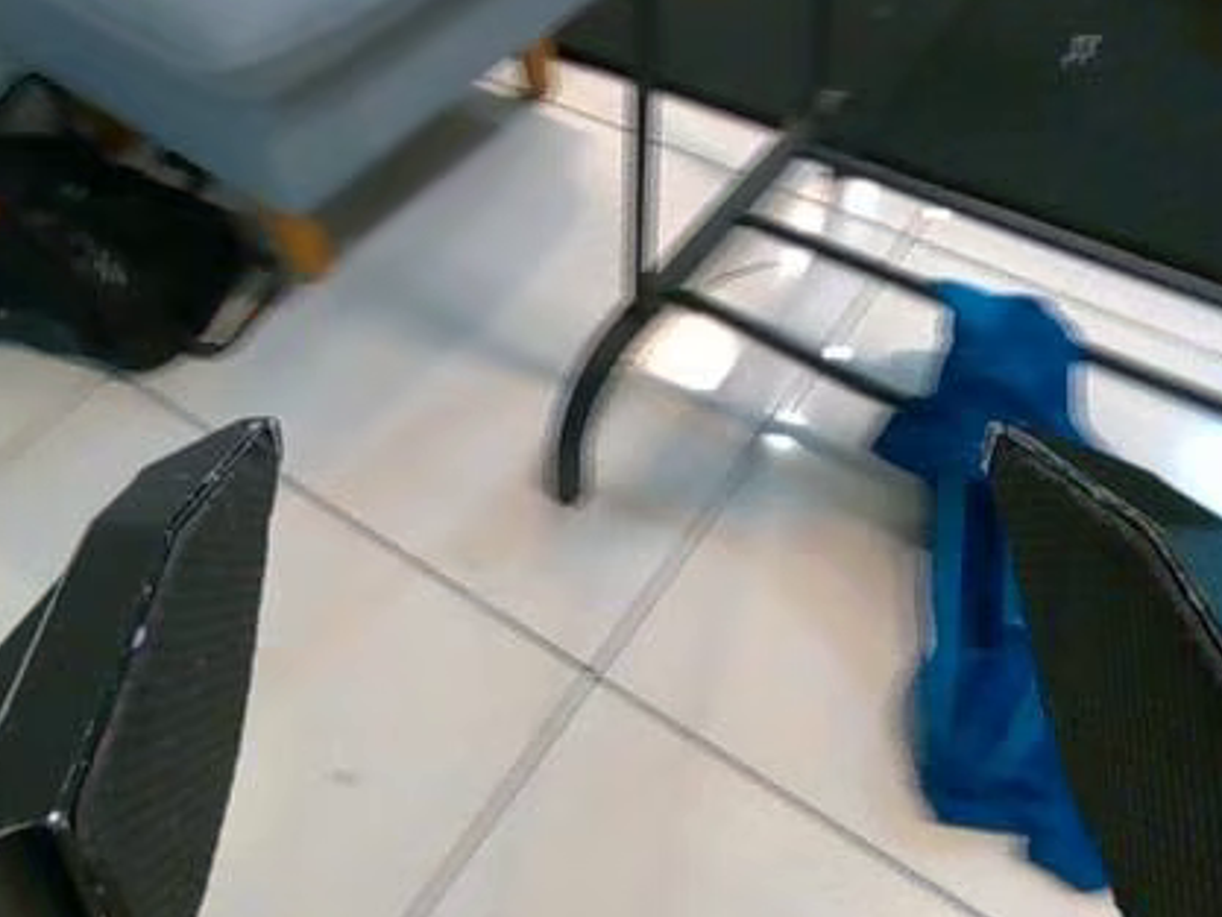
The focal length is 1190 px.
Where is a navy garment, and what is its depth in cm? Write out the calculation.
Location: (991, 774)
Endpoints: (973, 290), (1000, 831)
Size in the image = sqrt((1000 - 973)^2 + (831 - 290)^2) = 542 px
Physical size: about 38.2 cm
Distance from the camera = focal length * physical size / size in the image = 1190 * 38.2 / 542 = 83.9 cm
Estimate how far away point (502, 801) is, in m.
0.824
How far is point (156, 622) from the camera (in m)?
0.079
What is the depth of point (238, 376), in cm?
110.8
